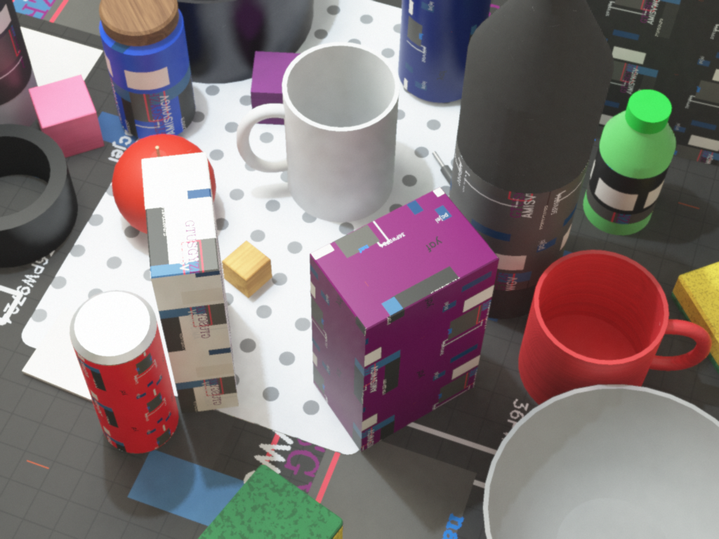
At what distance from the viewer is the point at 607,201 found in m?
0.935

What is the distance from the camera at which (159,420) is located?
0.826 meters

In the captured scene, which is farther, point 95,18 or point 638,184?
point 95,18

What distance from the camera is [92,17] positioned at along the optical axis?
107.9 centimetres

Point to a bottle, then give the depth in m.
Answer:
[630,165], 0.892 m

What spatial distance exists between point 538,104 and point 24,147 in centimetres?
42.7

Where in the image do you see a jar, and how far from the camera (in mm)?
(148, 65), 925 mm

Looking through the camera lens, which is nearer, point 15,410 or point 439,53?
point 15,410

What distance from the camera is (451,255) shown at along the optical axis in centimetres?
74.7

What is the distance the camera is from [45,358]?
0.890 m

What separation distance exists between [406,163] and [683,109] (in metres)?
0.219

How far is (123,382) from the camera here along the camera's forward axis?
76.5 cm

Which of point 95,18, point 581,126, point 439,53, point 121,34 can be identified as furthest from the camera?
point 95,18

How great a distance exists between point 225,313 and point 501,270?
207 millimetres

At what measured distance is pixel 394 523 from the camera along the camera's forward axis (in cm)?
83.1

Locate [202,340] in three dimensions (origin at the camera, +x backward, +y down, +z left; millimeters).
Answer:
(-792, 45, 100)

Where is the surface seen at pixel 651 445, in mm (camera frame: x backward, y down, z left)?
(-835, 118, -196)

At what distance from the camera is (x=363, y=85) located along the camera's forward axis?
0.946 meters

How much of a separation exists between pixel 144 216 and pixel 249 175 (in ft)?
0.366
